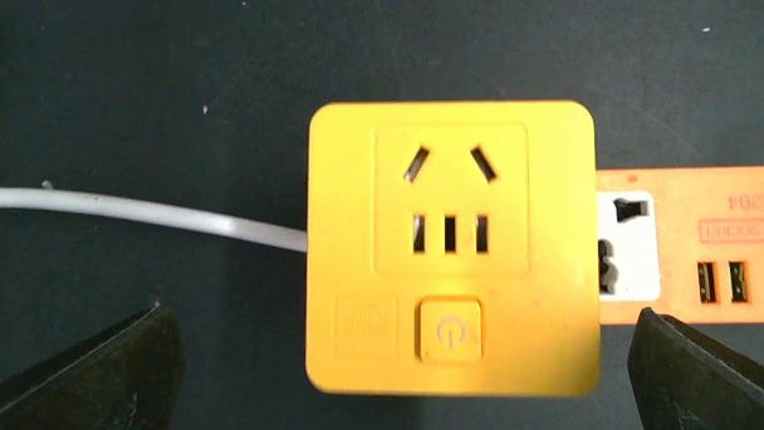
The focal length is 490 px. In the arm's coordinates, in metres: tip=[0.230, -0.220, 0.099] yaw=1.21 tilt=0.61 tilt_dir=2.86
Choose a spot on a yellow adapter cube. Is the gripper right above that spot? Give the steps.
Yellow adapter cube: pixel (454, 221)
Spot straight below the gripper: (406, 338)
Offset right in the image ≈ 0.010 m
Offset up in the image ≈ 0.023 m
Image right, in the arm's axes = (cos(yaw), sin(yaw)) = (cos(1.21), sin(1.21)) = (0.353, 0.936)
Image up, in the arm's axes = (-sin(yaw), cos(yaw)) = (-0.936, 0.353)
Move = offset right * image right + offset up * image up = 0.010 * (0.353, 0.936) + 0.023 * (-0.936, 0.353) = (-0.018, 0.017) m
Target = tip + move = (0.230, -0.220) + (-0.018, 0.017) = (0.212, -0.203) m
Length of the move = sqrt((-0.018)^2 + 0.017^2) = 0.025 m
Lined up (within 0.02 m)? 0.025 >= 0.02, so no
